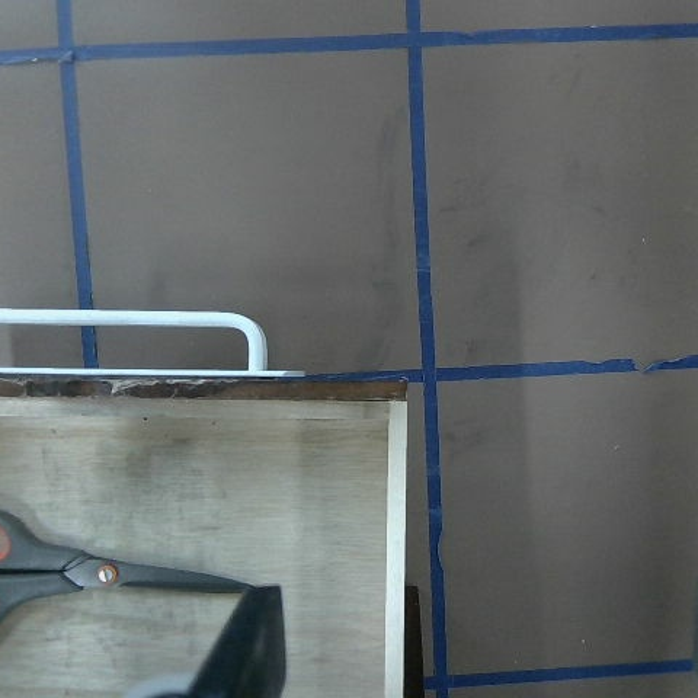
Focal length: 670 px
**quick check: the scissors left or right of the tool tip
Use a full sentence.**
The lateral correction needed for the scissors is to the left.

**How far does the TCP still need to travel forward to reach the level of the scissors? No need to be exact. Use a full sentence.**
Along where the gripper points, the separation between its tips and the scissors is 20 centimetres.

